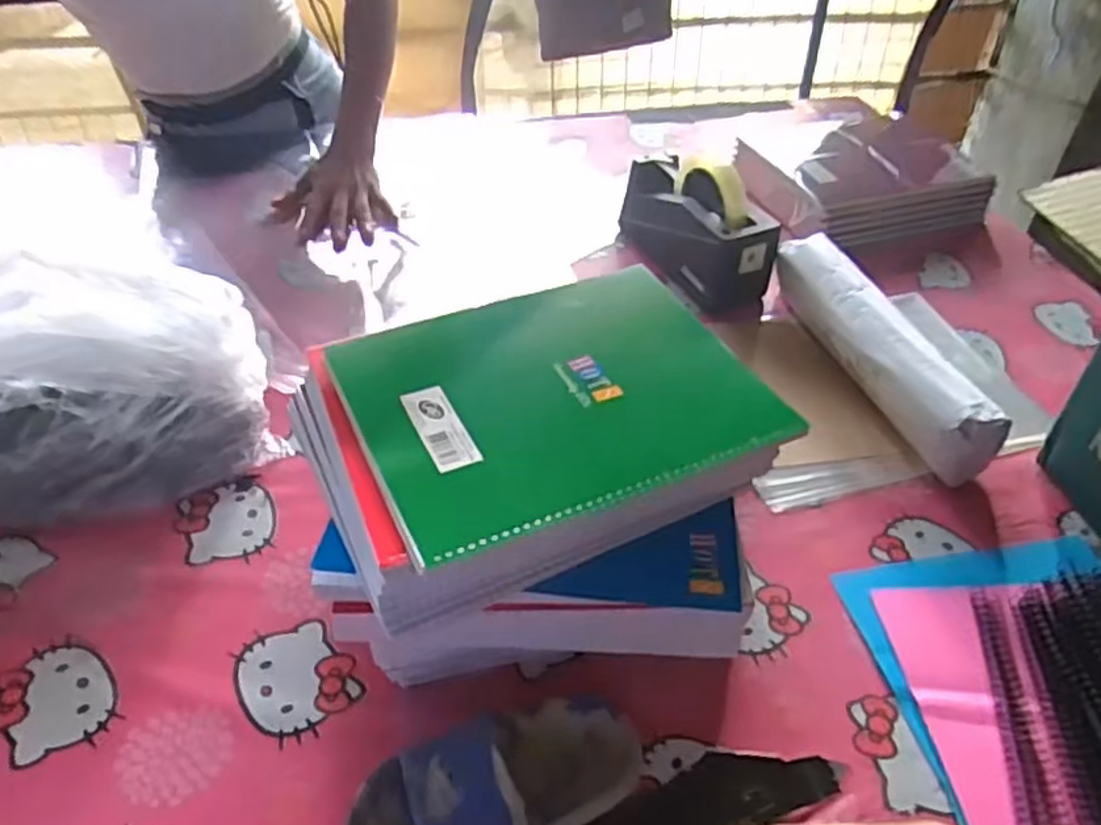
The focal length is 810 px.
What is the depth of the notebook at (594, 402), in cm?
51.8
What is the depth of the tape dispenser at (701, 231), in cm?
89.5
